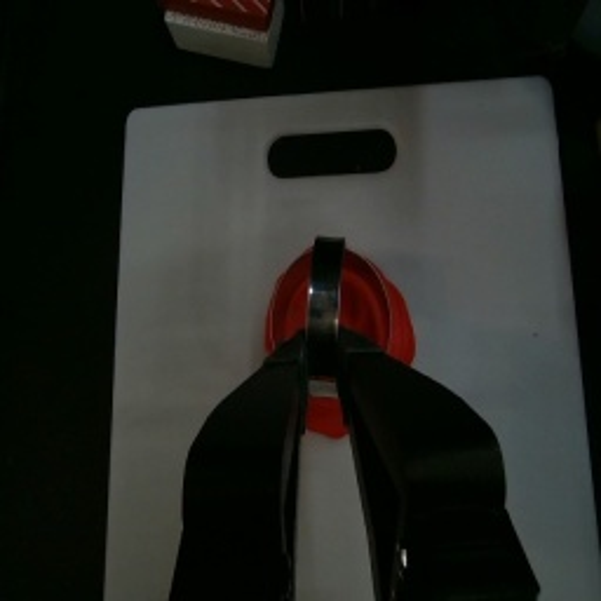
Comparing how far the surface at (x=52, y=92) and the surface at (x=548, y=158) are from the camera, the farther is the surface at (x=52, y=92).
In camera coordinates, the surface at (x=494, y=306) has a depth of 8.8 inches.
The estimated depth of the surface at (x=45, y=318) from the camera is 9.9 inches.
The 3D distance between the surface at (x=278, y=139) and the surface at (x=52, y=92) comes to 6.9 inches.
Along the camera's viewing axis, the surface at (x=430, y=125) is 9.4 inches out.
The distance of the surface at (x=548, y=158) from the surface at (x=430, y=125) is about 2.9 inches.
